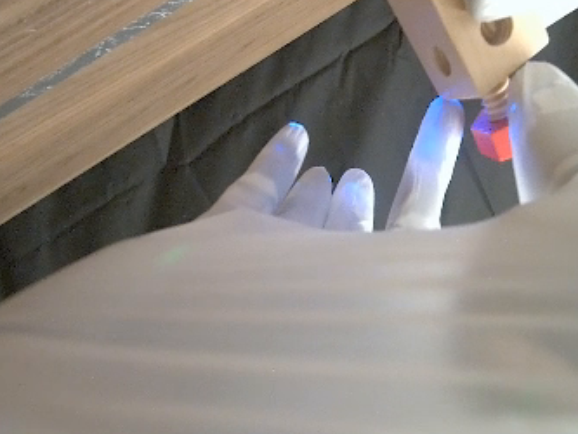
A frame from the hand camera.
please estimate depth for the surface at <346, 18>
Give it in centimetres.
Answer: roughly 55.5 cm
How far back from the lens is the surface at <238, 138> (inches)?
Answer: roughly 23.0 in
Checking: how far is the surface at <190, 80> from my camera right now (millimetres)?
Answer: roughly 486 mm
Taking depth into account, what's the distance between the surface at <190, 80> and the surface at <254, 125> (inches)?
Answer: roughly 4.7 in
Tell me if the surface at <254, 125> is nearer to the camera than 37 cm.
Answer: no
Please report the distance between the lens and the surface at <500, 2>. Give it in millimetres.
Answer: roughly 96 mm
